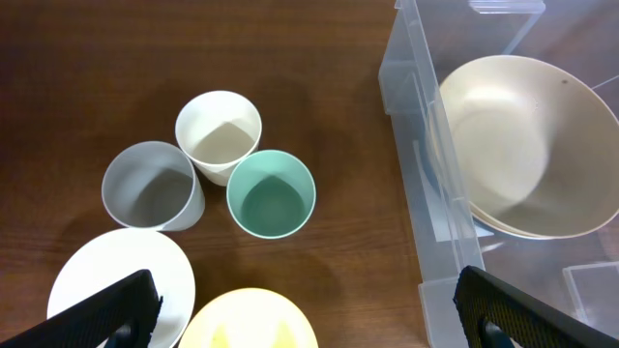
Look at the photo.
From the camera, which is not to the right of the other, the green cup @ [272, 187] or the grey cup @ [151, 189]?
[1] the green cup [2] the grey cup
2
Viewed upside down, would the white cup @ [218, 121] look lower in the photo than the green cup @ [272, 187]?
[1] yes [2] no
1
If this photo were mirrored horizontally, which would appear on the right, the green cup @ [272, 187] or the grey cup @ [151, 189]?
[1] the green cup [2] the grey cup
2
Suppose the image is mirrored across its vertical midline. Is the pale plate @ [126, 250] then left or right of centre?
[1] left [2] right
2
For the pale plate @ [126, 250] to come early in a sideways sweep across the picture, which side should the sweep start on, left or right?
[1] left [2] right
1
